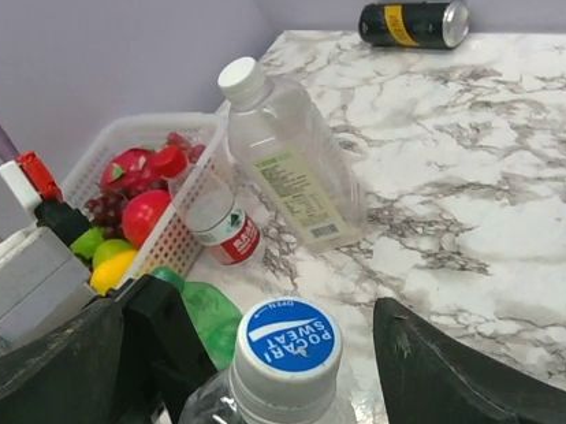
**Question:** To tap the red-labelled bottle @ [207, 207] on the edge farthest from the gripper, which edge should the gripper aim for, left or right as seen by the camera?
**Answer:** left

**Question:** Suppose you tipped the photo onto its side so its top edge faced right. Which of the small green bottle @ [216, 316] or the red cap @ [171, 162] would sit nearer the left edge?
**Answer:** the small green bottle

